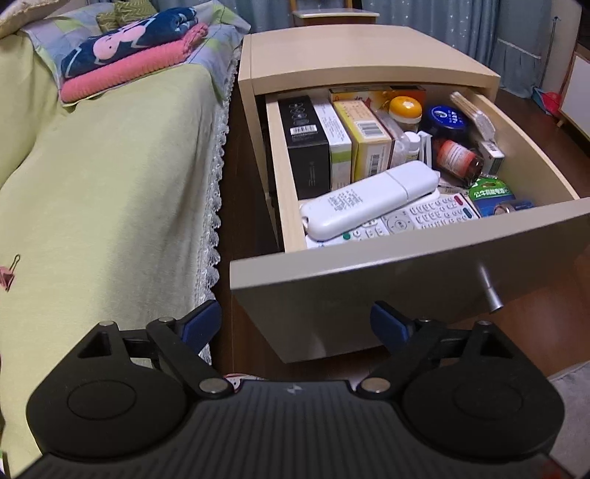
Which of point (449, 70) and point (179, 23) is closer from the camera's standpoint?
point (449, 70)

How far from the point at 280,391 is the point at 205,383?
1.9 cm

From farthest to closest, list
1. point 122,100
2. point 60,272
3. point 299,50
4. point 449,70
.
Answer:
point 122,100, point 299,50, point 449,70, point 60,272

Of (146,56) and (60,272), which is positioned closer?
(60,272)

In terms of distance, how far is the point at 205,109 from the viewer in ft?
1.99

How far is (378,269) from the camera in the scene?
0.395ft

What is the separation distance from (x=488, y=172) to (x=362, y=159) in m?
0.20

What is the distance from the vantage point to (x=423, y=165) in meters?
0.29

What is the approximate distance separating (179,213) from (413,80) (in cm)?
39.3

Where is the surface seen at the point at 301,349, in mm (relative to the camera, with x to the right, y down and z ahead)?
(1, 76, 190)

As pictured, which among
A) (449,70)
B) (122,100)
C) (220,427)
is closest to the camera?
(220,427)

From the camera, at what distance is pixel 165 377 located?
6.1 centimetres

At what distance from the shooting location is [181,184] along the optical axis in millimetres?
423

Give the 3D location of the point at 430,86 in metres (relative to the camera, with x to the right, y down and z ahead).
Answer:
(0.184, -0.221, 0.317)

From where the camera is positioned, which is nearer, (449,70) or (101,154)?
(449,70)

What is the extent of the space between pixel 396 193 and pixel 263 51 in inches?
11.96

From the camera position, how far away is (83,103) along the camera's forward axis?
1.889 ft

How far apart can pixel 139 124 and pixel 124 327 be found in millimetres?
351

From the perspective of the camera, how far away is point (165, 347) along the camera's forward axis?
0.08 meters

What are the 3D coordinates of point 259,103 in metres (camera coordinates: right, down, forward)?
(-0.050, -0.176, 0.320)

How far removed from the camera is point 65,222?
271 mm

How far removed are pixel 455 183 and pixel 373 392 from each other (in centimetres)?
32.8

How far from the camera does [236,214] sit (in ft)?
2.67
